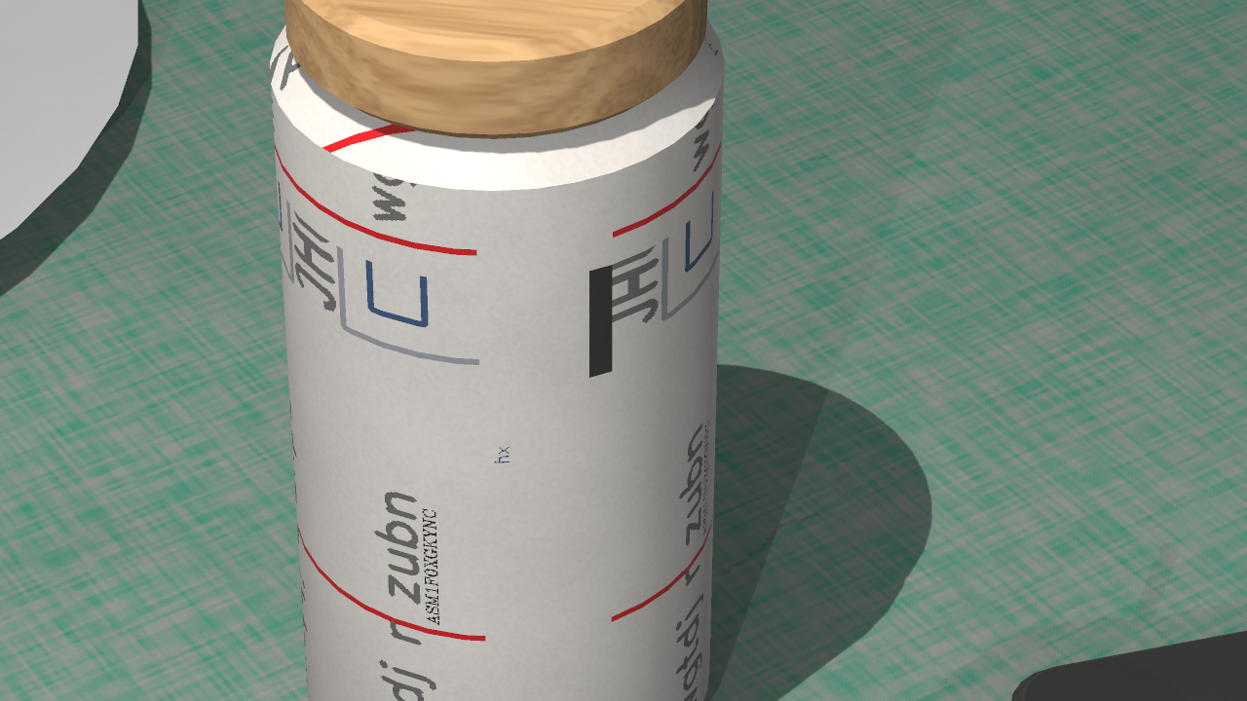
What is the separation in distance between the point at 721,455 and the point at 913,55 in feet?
0.42

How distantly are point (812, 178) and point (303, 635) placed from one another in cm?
15.1

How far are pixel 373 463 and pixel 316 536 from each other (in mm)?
25

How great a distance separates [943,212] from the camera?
2.256 ft

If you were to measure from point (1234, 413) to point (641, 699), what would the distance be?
0.14m

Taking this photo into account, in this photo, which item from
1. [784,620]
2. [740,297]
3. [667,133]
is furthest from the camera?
[740,297]

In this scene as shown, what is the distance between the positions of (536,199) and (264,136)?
8.74 inches

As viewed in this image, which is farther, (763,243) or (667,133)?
(763,243)

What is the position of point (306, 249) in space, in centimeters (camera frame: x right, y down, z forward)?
(-4.2, -1.3, 51.3)

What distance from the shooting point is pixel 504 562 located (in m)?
0.53

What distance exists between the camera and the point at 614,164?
494 millimetres

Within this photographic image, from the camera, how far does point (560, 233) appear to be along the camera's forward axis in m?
0.50

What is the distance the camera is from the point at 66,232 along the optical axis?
0.68m

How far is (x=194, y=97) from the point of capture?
2.350ft

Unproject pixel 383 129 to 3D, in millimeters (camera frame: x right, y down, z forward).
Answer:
(-31, -29, 495)

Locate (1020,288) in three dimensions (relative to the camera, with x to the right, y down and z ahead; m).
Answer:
(0.069, -0.011, 0.669)

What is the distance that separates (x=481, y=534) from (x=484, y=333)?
3.4 centimetres

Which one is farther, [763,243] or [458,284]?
[763,243]

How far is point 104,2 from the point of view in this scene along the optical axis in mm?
716

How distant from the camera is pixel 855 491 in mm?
624

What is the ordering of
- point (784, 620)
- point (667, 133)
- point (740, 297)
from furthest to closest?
point (740, 297)
point (784, 620)
point (667, 133)

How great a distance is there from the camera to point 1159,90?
720 millimetres
